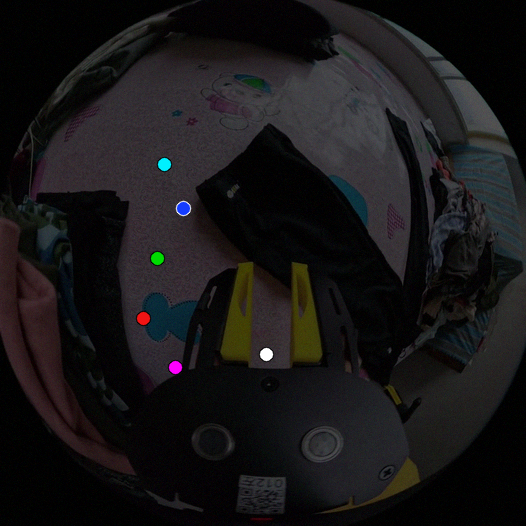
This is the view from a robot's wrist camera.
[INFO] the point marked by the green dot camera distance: 0.180 m
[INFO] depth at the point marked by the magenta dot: 0.212 m
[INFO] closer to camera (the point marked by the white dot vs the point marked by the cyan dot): the point marked by the cyan dot
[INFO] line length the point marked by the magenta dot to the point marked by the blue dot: 0.261 m
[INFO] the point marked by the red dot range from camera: 0.184 m
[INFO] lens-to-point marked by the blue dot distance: 0.178 m
